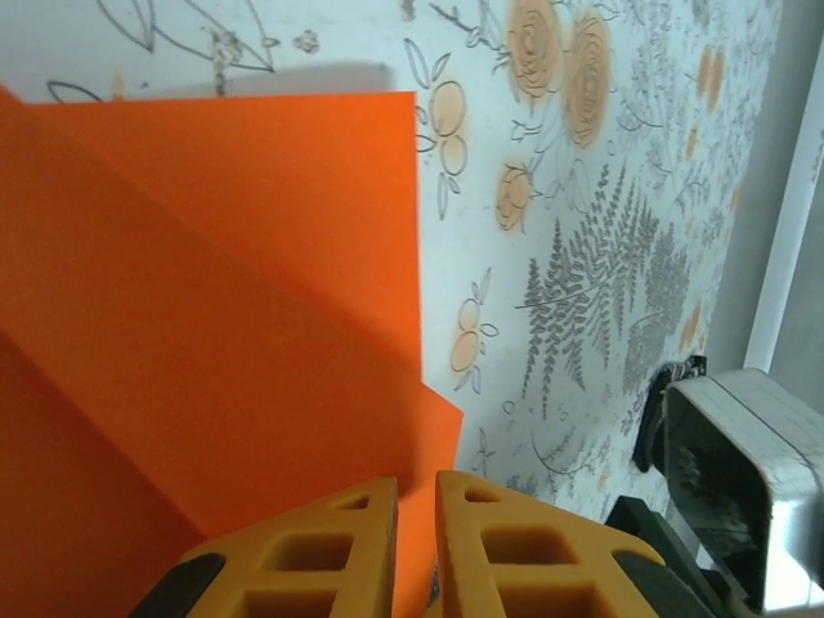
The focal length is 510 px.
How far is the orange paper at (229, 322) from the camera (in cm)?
6.8
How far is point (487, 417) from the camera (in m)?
0.156
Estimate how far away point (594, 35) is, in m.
0.159
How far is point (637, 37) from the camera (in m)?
0.191
